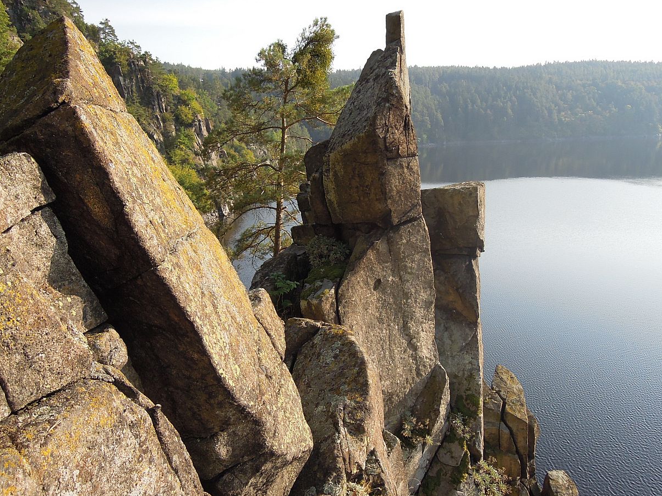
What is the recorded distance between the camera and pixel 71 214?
4.27m

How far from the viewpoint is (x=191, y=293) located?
16.0 ft

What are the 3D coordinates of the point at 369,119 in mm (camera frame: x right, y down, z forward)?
(861, -2890, 9805)

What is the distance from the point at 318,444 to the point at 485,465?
7582 mm

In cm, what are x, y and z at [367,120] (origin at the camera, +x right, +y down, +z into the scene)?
(82, -290, 987)

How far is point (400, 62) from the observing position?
1131cm

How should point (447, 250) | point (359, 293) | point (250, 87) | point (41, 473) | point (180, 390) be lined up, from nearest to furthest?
point (41, 473) < point (180, 390) < point (359, 293) < point (447, 250) < point (250, 87)

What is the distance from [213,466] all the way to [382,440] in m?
3.42

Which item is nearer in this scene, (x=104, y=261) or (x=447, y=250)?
(x=104, y=261)

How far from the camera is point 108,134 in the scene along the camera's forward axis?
4.46 meters

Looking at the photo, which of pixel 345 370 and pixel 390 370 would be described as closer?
pixel 345 370

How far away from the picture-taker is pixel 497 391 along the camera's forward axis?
16663 millimetres

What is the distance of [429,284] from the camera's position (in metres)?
11.2

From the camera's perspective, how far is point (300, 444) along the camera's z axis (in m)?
6.22

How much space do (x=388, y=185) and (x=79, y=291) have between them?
722 centimetres

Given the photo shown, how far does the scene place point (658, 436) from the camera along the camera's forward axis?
22.7 m

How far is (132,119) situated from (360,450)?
233 inches

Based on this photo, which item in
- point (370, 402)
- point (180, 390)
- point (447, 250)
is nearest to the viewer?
point (180, 390)

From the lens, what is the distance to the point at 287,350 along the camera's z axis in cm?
809

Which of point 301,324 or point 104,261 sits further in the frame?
point 301,324

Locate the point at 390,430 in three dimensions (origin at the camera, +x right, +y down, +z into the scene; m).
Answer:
(1.39, 4.28, 10.36)

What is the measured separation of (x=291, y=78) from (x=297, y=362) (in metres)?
14.8

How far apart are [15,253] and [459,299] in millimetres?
11465
